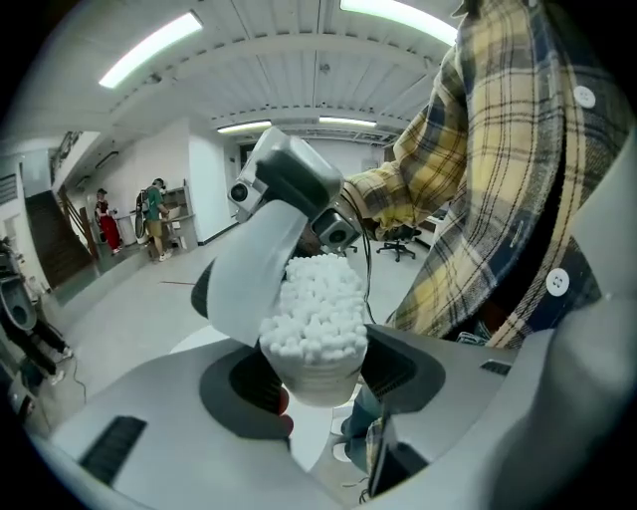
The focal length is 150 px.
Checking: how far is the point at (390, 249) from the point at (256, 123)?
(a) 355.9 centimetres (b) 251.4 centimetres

(a)

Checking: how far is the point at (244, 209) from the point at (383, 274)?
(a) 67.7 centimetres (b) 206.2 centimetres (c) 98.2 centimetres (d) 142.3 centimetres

(b)

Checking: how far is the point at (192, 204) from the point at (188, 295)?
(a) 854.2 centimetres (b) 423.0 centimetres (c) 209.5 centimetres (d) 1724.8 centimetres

(c)

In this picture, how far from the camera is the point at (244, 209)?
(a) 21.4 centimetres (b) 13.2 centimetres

(b)

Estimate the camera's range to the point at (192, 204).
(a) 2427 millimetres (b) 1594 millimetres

(a)

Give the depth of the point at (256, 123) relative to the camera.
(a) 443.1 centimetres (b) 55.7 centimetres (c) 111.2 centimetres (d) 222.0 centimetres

(d)

